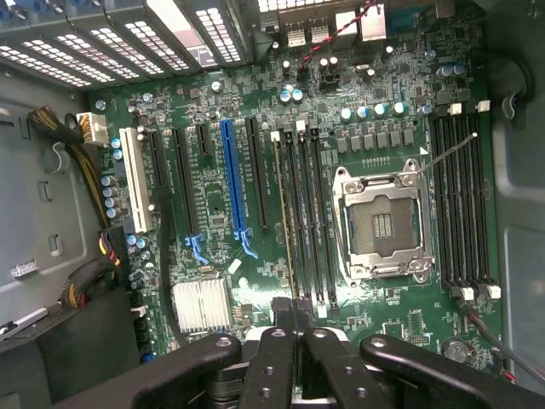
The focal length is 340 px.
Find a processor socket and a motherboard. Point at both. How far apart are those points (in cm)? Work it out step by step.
Processor socket: pixel (383, 229), depth ≈ 27.7 cm
Motherboard: pixel (309, 199), depth ≈ 27.7 cm
Difference in the image plane ≈ 6.6 cm
Depth difference = 27.7 - 27.7 = 0.0 cm
Total distance = √(difference in the image plane² + depth difference²) = √(6.6² + 0.0²) = 6.6 cm
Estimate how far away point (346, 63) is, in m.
0.27
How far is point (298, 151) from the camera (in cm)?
27.6
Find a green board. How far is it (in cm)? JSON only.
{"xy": [405, 308], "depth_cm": 28.5}
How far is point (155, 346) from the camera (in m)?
0.30
